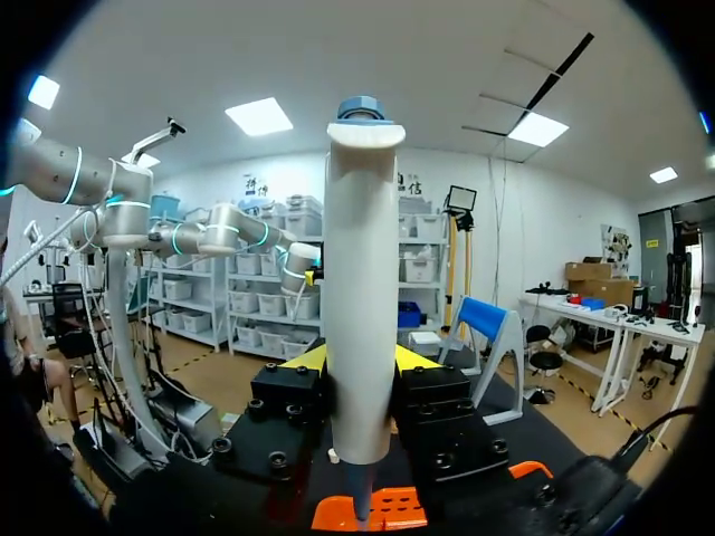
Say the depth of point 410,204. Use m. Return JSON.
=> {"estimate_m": 2.724}
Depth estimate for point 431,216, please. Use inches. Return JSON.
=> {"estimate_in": 85.9}
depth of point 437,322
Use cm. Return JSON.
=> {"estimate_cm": 229.7}
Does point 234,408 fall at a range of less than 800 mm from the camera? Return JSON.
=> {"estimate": false}
